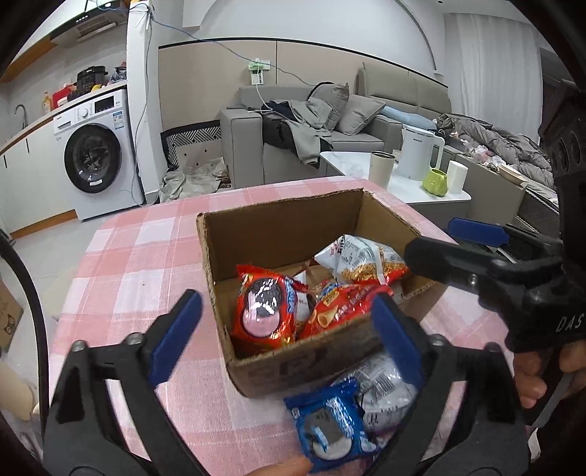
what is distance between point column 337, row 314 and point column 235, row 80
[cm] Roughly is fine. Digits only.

283

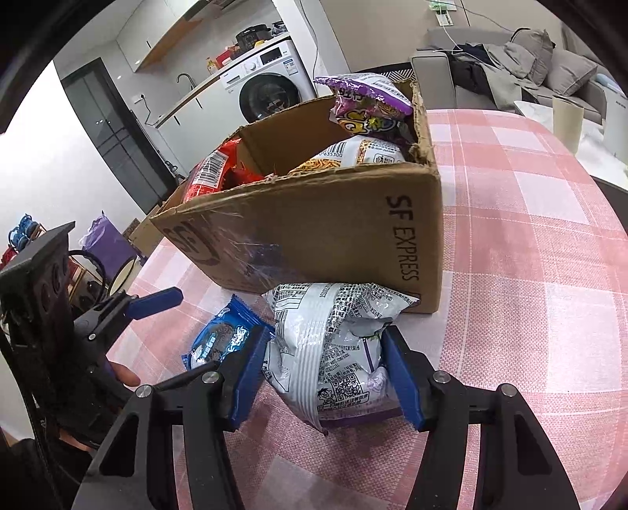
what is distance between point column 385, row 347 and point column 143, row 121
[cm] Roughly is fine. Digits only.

341

